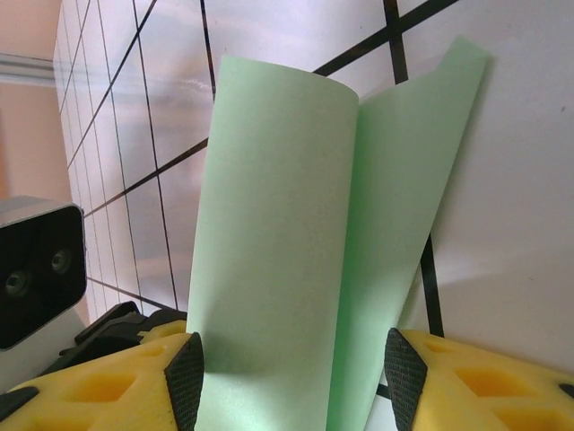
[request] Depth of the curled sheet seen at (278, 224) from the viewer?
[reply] Roughly 8.7 cm from the viewpoint.
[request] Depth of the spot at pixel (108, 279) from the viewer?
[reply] Roughly 45.1 cm from the viewpoint.
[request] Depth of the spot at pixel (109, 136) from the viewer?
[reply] Roughly 35.1 cm from the viewpoint.
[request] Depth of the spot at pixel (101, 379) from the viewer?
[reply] Roughly 7.0 cm from the viewpoint.
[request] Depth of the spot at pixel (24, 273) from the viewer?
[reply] Roughly 11.9 cm from the viewpoint.
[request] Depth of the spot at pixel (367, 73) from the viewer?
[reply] Roughly 9.8 cm from the viewpoint.
